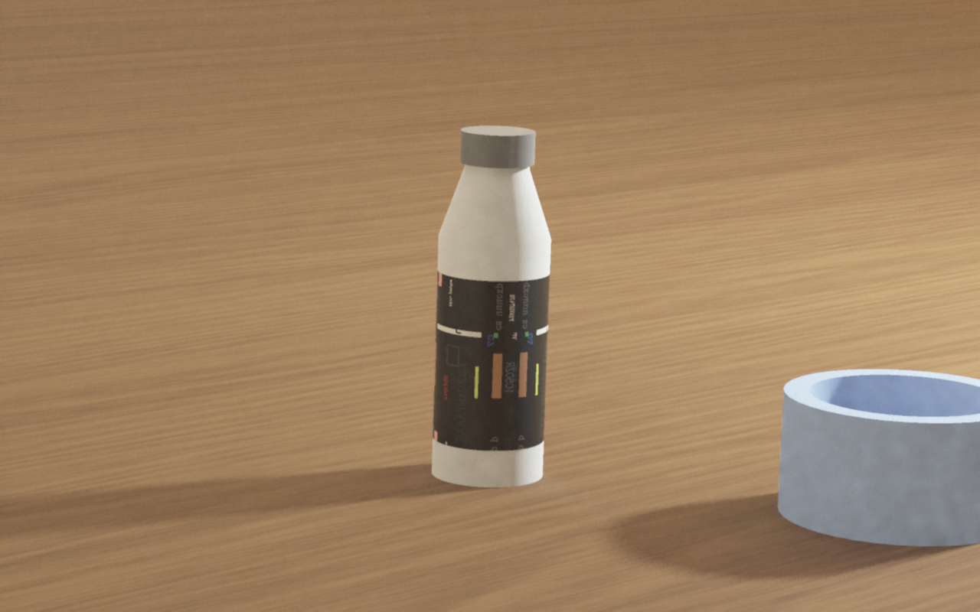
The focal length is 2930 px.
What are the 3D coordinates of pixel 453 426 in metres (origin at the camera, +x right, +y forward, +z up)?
(-0.015, 1.179, -0.048)

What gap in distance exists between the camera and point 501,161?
1.162 meters

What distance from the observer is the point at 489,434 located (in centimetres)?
117.5

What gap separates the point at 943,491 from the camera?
3.637 feet

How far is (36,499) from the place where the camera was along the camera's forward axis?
3.735 feet

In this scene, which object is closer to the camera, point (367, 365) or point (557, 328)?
point (367, 365)

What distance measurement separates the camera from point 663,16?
3.300 metres

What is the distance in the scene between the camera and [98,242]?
171.5cm

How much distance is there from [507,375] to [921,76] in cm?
166.1

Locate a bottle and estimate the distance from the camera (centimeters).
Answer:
(491, 317), 116.6 centimeters

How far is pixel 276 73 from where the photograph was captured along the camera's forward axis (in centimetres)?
261.7

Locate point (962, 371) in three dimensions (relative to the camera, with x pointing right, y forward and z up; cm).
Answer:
(23.1, 143.3, -3.2)

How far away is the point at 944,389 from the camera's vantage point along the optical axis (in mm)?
1182

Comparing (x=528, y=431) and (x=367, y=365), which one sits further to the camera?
(x=367, y=365)

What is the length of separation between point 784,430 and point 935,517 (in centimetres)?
7.2

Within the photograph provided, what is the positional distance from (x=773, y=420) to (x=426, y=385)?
164 mm

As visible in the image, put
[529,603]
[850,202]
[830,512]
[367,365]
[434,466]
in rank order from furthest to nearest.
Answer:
[850,202], [367,365], [434,466], [830,512], [529,603]
